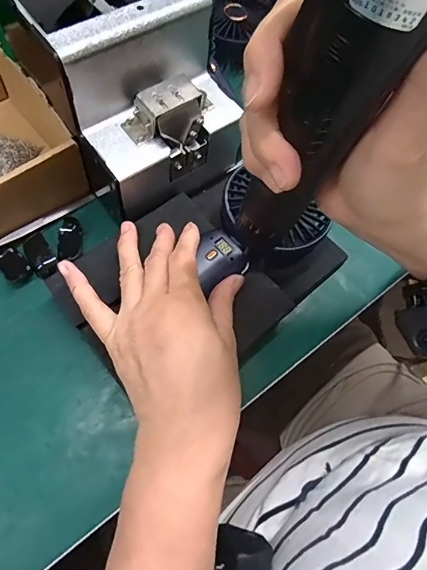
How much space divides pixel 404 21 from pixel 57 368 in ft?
0.981

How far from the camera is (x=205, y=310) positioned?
24.9 centimetres

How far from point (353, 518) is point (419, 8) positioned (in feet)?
0.885

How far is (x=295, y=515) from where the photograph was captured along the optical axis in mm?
309

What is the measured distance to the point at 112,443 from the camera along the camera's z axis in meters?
0.300

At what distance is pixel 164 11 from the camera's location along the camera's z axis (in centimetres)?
26.7

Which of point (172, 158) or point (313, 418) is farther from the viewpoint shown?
point (313, 418)

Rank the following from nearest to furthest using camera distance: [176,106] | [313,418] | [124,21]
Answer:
1. [124,21]
2. [176,106]
3. [313,418]

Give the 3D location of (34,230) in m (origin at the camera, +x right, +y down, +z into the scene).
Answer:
(-0.155, -0.047, 0.341)

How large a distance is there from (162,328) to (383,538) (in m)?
0.164

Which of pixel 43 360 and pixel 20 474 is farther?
pixel 43 360

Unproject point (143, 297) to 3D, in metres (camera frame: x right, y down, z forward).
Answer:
(-0.046, 0.008, 0.263)

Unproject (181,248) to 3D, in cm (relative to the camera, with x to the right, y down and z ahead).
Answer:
(-2.2, -2.6, 28.2)

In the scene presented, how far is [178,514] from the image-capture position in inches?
8.65

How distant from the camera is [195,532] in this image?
8.72 inches

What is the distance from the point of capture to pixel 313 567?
0.810ft

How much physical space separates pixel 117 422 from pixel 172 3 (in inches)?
11.94

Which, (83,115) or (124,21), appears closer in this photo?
(124,21)

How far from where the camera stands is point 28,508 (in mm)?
275

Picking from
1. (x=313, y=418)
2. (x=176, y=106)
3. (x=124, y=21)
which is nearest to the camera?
(x=124, y=21)

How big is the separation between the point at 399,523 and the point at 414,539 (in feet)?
0.056

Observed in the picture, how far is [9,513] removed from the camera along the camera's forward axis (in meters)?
0.272

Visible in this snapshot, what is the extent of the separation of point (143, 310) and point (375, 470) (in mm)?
190
